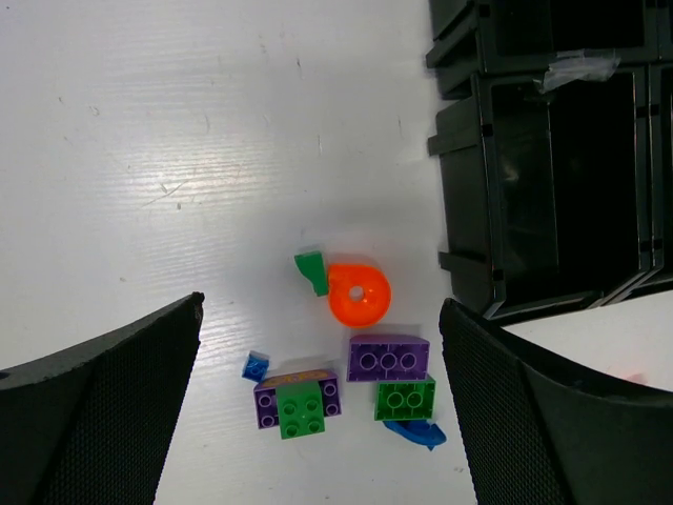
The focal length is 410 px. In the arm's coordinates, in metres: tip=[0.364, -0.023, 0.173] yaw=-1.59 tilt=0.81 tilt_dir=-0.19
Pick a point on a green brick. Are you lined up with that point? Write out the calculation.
Green brick: pixel (300, 400)
Where the gripper would land if it went straight down: (290, 260)
Error right in the image ~ 0.005 m
Error up in the image ~ -0.094 m
Image right, in the arm's axes = (cos(yaw), sin(yaw)) = (cos(-1.59), sin(-1.59)) = (-0.019, -1.000)
Image up, in the arm's axes = (-sin(yaw), cos(yaw)) = (1.000, -0.019)
Move = error right * image right + error up * image up = 0.005 * (-0.019, -1.000) + (-0.094) * (1.000, -0.019) = (-0.094, -0.003) m
Goal = tip + move = (0.364, -0.023) + (-0.094, -0.003) = (0.270, -0.026) m
Distance to move = sqrt((-0.094)**2 + (-0.003)**2) = 0.094 m
Lined up (within 0.02 m)? 0.094 >= 0.02, so no
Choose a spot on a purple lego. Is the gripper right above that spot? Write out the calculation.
Purple lego: pixel (380, 357)
Where the gripper would land if it went straight down: (290, 260)
Error right in the image ~ 0.066 m
Error up in the image ~ -0.072 m
Image right, in the arm's axes = (cos(yaw), sin(yaw)) = (cos(-1.59), sin(-1.59)) = (-0.019, -1.000)
Image up, in the arm's axes = (-sin(yaw), cos(yaw)) = (1.000, -0.019)
Move = error right * image right + error up * image up = 0.066 * (-0.019, -1.000) + (-0.072) * (1.000, -0.019) = (-0.073, -0.065) m
Goal = tip + move = (0.364, -0.023) + (-0.073, -0.065) = (0.291, -0.088) m
Distance to move = sqrt((-0.073)**2 + (-0.065)**2) = 0.098 m
Lined up (within 0.02 m)? 0.098 >= 0.02, so no
